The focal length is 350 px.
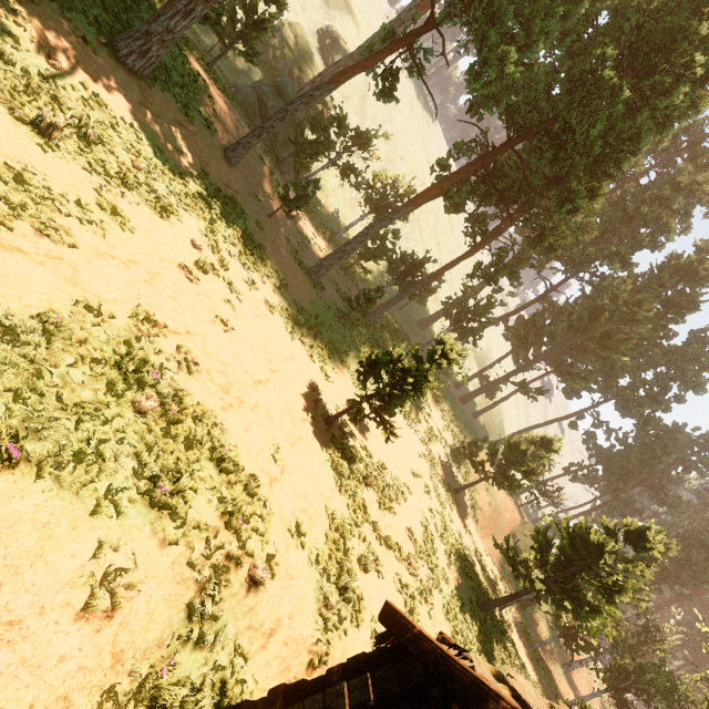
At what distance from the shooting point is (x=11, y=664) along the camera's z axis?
341 centimetres

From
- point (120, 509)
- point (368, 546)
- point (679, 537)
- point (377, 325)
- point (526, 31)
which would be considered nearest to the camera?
point (120, 509)

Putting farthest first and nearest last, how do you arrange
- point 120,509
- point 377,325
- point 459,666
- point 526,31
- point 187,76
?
point 377,325
point 187,76
point 526,31
point 120,509
point 459,666

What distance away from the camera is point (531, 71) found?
1772 cm

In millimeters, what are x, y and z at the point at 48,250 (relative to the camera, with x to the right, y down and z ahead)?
(-5610, -1897, 6492)

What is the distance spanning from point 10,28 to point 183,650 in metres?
14.7

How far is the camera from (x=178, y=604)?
5.16 m

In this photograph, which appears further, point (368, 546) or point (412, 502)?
point (412, 502)

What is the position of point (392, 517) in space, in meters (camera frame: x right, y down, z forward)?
(1.61, 6.88, 14.93)

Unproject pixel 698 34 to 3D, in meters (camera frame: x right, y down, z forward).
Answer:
(14.85, -13.80, 15.30)

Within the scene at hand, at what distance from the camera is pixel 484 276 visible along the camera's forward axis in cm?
2719

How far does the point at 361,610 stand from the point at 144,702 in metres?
6.10

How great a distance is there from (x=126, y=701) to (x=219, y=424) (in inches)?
171

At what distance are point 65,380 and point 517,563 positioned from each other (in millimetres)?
19590

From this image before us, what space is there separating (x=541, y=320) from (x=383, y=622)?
1501 inches

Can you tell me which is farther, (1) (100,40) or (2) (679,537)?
(2) (679,537)

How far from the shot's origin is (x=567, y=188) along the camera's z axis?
62.7ft

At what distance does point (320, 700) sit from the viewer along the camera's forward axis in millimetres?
4805

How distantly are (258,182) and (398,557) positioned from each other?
2126 centimetres

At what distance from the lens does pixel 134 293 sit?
7867mm

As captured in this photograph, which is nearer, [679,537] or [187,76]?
[187,76]

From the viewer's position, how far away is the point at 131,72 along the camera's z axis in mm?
13227

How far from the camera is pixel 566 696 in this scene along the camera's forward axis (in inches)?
1101
